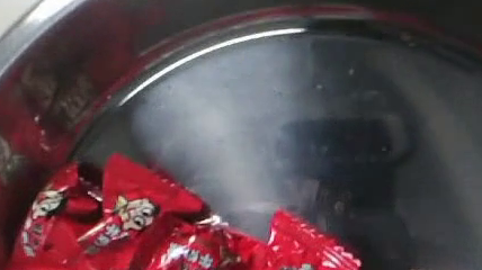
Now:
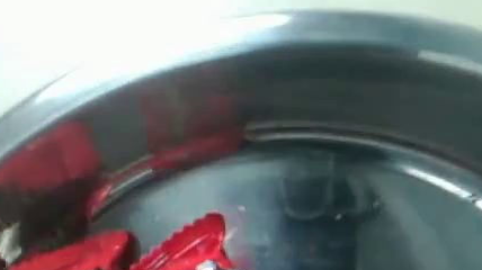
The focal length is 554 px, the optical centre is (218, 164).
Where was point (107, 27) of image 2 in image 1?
out of view
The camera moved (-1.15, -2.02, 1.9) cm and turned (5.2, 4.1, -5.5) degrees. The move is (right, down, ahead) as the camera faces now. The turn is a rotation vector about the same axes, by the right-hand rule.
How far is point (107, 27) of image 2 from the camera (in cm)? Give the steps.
In image 1: out of view, so can't triangulate
Depth ≈ 16.4 cm
